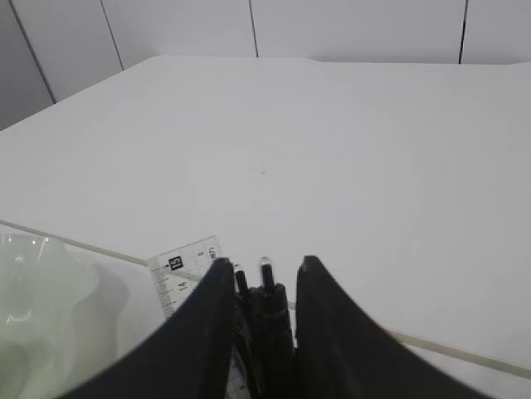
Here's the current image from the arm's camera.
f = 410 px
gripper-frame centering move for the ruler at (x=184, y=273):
left: 0.033 meters, down: 0.032 meters
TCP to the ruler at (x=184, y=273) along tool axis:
0.042 meters
